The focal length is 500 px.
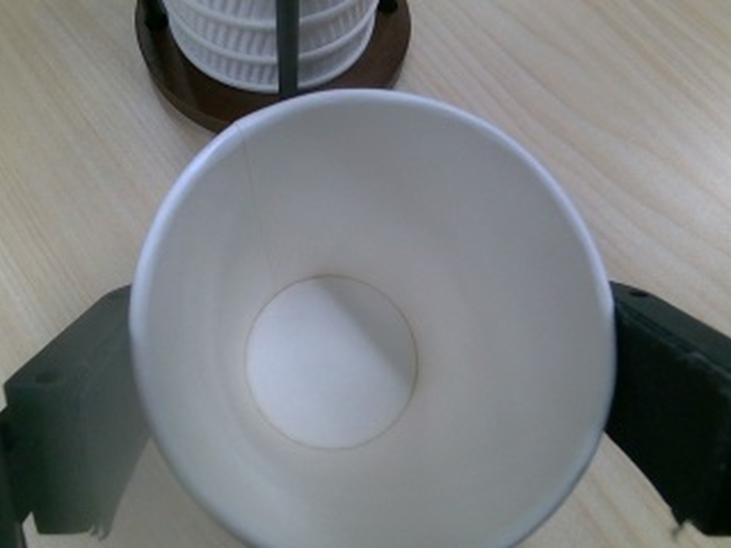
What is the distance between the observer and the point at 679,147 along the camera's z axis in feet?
0.70

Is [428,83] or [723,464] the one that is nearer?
[723,464]

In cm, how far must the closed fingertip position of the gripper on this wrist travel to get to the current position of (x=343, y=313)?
4.7

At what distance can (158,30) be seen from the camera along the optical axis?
0.18 m

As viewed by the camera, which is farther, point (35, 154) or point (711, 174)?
point (711, 174)

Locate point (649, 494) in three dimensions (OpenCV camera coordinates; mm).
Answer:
(93, 73, 171)

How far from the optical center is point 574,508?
6.55 inches

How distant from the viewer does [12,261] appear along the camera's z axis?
0.16 metres

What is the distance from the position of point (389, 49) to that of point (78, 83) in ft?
0.40

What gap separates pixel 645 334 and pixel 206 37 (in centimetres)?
15.0

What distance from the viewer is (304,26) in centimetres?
15.0

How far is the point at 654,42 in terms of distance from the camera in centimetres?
22.7

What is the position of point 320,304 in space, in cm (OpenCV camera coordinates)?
(-1.5, 1.0, 16.0)

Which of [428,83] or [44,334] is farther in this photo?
[428,83]

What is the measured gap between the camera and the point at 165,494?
0.485 ft

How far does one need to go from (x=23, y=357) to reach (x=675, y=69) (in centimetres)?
27.9

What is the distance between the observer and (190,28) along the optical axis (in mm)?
159

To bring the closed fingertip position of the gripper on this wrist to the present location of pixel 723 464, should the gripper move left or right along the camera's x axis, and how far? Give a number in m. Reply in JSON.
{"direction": "right", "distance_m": 0.047}

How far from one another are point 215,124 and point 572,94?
0.15 meters

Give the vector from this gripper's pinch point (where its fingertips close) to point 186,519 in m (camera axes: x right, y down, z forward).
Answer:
(-0.054, 0.069, 0.034)

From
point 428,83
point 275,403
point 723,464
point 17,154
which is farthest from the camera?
point 428,83

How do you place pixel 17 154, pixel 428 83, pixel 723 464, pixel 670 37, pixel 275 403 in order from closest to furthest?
pixel 723 464 < pixel 275 403 < pixel 17 154 < pixel 428 83 < pixel 670 37

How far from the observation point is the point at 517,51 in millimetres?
216

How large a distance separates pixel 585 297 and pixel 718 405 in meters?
0.02

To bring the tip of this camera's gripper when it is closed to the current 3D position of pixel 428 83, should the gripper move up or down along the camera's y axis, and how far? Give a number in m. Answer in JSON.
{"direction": "up", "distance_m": 0.084}

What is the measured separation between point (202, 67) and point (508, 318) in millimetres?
141

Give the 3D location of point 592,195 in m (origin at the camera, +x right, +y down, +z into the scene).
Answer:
(0.088, -0.031, 0.200)
